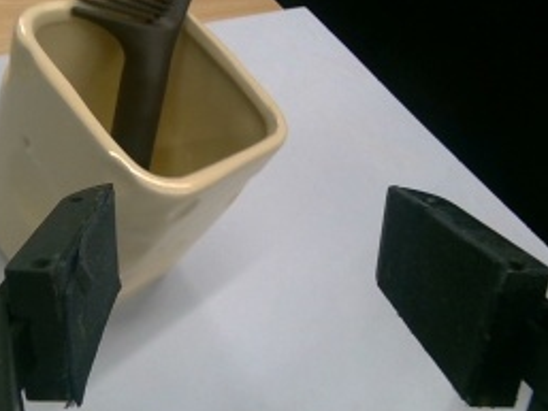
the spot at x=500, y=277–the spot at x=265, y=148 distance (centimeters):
10.0
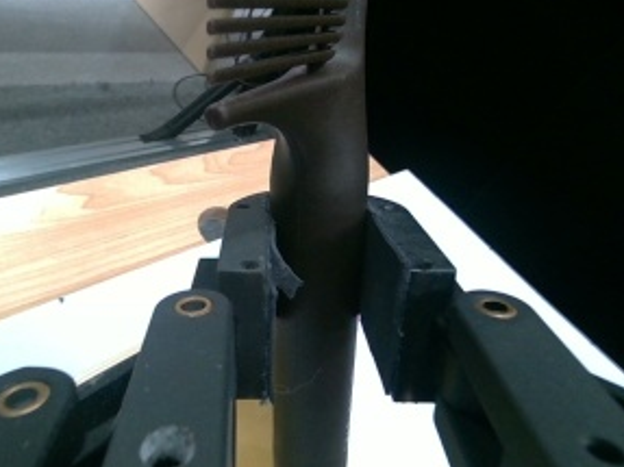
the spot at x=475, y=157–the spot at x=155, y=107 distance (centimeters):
103.5
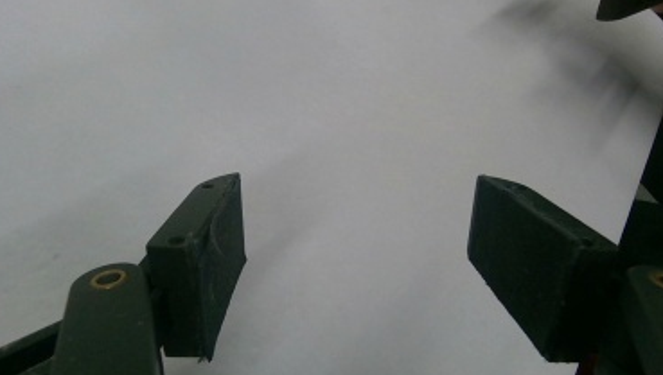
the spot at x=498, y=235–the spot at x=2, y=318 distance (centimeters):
13.9
